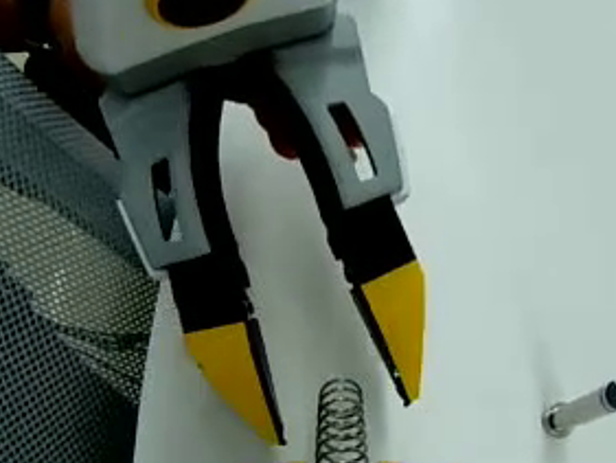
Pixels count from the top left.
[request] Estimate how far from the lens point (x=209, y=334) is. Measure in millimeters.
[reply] I'd estimate 141 millimeters.
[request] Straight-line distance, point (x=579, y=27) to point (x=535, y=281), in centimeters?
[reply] Estimated: 26.6 centimeters.
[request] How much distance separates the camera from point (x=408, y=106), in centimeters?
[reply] It's 28.9 centimeters away.
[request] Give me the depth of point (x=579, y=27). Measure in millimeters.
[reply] 330 millimeters.
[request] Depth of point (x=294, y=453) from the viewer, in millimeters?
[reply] I'd estimate 188 millimeters.
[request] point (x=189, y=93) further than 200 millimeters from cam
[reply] no
